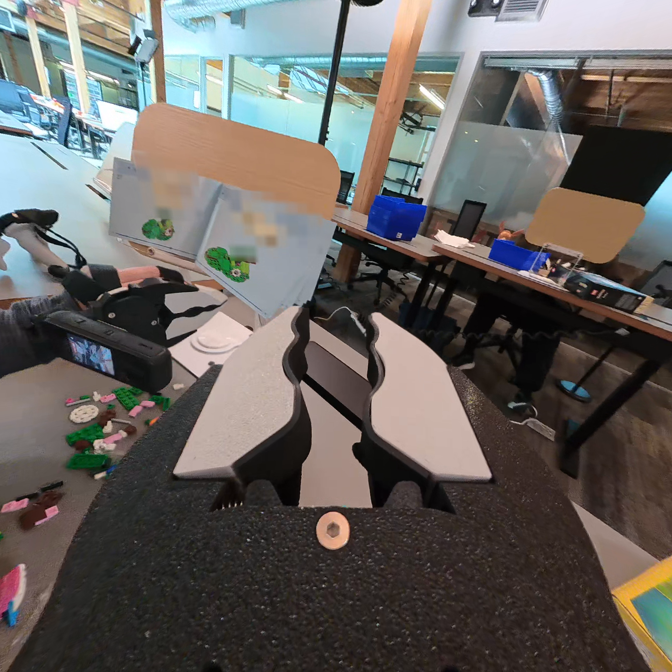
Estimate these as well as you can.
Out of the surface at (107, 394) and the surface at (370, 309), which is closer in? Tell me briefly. I'd say the surface at (107, 394).
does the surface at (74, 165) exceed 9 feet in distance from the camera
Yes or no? No
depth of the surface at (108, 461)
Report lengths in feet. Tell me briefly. About 1.1 feet.
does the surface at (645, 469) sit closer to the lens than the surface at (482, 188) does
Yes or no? Yes
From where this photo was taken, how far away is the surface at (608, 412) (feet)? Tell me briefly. It's about 4.9 feet away.
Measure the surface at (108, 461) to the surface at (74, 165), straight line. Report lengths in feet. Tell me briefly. Somewhere around 6.4 feet.
